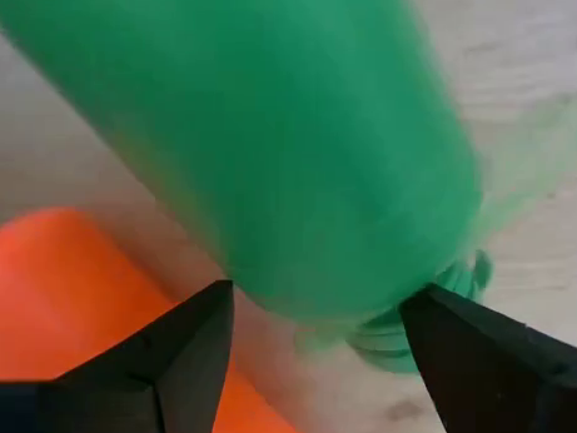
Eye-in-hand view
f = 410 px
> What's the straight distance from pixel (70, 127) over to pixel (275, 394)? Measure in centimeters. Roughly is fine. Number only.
14
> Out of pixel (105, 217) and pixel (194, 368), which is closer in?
pixel (194, 368)
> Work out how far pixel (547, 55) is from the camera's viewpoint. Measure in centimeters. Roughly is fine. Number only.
16
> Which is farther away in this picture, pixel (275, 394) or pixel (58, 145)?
pixel (275, 394)
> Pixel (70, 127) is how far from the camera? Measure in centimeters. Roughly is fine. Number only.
14
